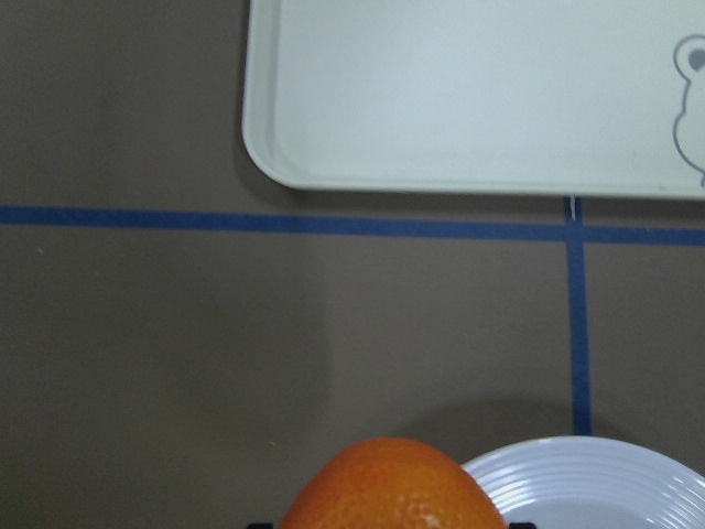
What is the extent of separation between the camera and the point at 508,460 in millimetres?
226

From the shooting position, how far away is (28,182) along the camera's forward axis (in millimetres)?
274

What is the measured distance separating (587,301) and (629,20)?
7.05 inches

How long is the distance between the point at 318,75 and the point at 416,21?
6.9 centimetres

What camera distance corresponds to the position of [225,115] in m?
0.29

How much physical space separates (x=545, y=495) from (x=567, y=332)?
0.288ft

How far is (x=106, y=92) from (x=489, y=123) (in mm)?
217

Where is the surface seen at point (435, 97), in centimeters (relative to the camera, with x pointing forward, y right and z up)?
(29.5, 4.7, 9.8)

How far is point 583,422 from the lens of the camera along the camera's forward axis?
26.9cm

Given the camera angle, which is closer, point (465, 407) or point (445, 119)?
point (465, 407)

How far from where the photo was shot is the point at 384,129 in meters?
0.29

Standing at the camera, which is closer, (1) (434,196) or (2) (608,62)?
(1) (434,196)

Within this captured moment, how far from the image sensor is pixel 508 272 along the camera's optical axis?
0.924 ft

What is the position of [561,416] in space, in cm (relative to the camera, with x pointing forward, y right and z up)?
(26.9, 10.9, -7.8)

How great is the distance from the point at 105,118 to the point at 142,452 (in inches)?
7.08

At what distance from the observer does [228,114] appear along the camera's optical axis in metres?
0.29

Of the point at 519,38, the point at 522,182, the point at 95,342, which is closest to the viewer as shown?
the point at 95,342

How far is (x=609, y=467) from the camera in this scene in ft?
0.76

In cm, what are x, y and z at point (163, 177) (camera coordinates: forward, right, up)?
(27.9, -10.3, 4.9)

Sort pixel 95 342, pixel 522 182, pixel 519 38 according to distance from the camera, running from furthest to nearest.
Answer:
1. pixel 519 38
2. pixel 522 182
3. pixel 95 342

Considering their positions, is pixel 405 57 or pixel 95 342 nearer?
pixel 95 342

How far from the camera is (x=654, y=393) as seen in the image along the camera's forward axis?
0.901 feet

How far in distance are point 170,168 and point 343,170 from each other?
9.5 centimetres
